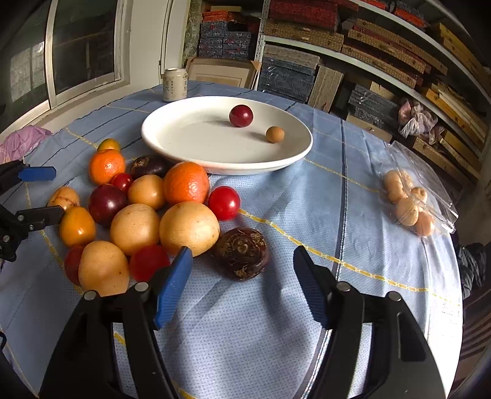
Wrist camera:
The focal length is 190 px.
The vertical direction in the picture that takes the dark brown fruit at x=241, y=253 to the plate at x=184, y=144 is up.
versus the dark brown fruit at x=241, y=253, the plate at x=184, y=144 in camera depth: farther
